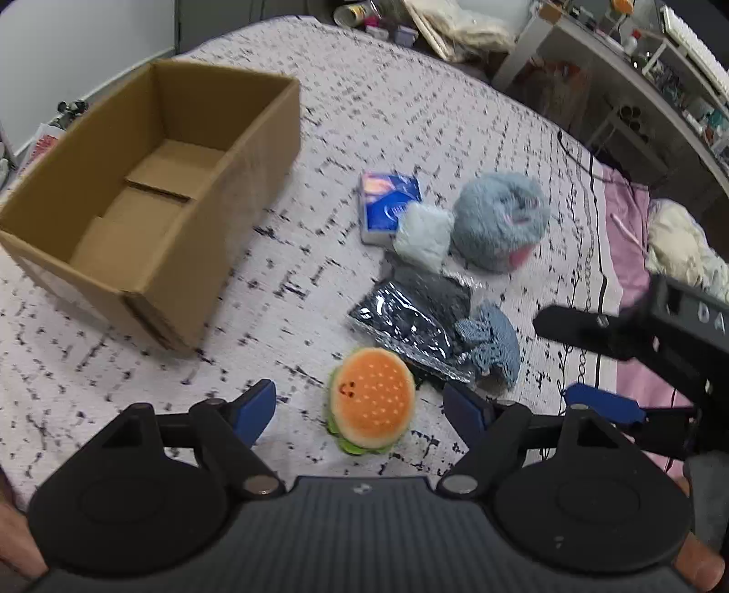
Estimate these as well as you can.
the dark plastic-wrapped packet at pixel <410, 319> z distance from camera:
0.202 metres
the open empty cardboard box at pixel <151, 190> z distance from camera:
0.238 metres
the blue tissue pack at pixel <387, 203> z distance from camera:
0.253 metres
the spot at <382, 214> z distance from camera:
0.248 metres
the plush hamburger at pixel <372, 402> z distance from camera:
0.173 metres
the spot at <517, 391> z distance from camera:
0.226 metres
farther from camera (the spot at <184, 421> vs the spot at <503, 189>):
The spot at <503, 189>
the spot at <372, 345> distance from viewpoint:
0.215 metres
